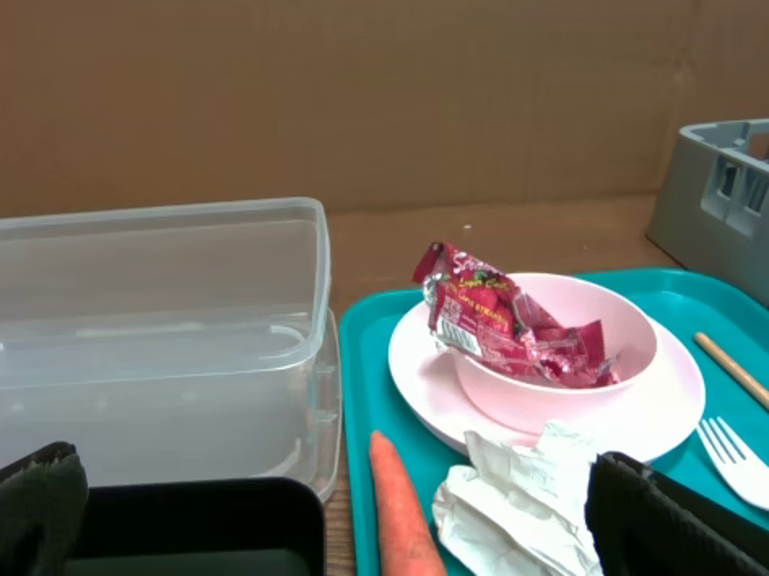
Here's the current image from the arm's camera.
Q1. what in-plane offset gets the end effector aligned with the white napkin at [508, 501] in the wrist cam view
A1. About 77 mm right and 120 mm down.

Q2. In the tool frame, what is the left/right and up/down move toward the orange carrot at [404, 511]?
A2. Go 31 mm right and 131 mm down.

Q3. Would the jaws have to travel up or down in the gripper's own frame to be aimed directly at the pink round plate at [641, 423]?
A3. Shift down.

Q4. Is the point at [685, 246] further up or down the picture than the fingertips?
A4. The point at [685, 246] is further up in the picture.

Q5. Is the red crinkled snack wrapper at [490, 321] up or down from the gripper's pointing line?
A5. Go down.

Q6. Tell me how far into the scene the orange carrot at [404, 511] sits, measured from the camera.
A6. Depth: 246 mm.

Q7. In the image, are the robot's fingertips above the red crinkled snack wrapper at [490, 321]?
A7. No.

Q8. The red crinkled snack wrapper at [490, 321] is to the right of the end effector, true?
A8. Yes.

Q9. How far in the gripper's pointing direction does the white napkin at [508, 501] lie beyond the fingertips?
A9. 100 mm or so.

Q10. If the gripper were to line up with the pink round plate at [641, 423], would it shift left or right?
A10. Pretty sure it's right.

